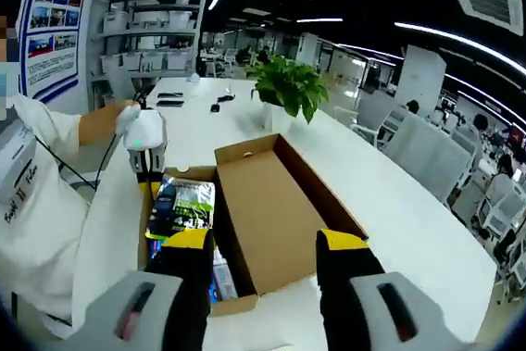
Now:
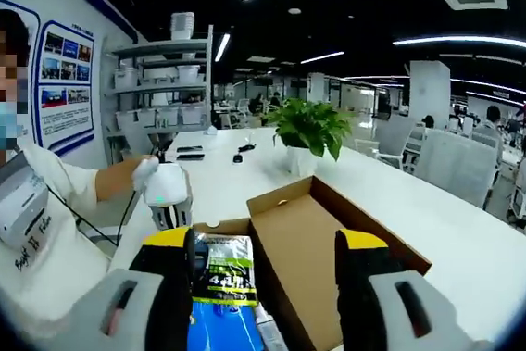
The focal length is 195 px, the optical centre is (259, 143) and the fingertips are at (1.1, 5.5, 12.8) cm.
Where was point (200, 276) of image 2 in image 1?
[166, 217]
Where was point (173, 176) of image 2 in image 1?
[153, 122]
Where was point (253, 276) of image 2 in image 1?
[212, 220]
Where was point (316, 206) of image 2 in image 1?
[277, 163]
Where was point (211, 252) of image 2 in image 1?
[178, 195]
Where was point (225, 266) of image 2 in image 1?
[189, 209]
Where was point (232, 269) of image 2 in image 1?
[195, 212]
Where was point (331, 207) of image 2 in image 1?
[291, 166]
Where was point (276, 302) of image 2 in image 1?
[231, 248]
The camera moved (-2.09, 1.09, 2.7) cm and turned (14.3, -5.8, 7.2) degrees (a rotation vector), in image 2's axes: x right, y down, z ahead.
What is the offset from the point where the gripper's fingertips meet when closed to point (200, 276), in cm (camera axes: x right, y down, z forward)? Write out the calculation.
Match in image 1: (166, 217)
Lens distortion: too large to triangulate
Estimated depth: about 24.8 cm
Right of the camera: about -9.4 cm
Down from the camera: about 21.2 cm
From the fingertips = (right, down, depth) - fingertips = (-9.4, 21.2, 24.8) - (1.1, 5.5, 12.8) = (-10.5, 15.7, 12.0) cm
Between the fingers? no
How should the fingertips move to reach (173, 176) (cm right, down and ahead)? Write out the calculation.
Match in image 1: (153, 122)
Lens distortion: too large to triangulate
Estimated depth: about 28.4 cm
Right of the camera: about -13.5 cm
Down from the camera: about 5.2 cm
From the fingertips = (right, down, depth) - fingertips = (-13.5, 5.2, 28.4) - (1.1, 5.5, 12.8) = (-14.6, -0.3, 15.6) cm
Between the fingers? no
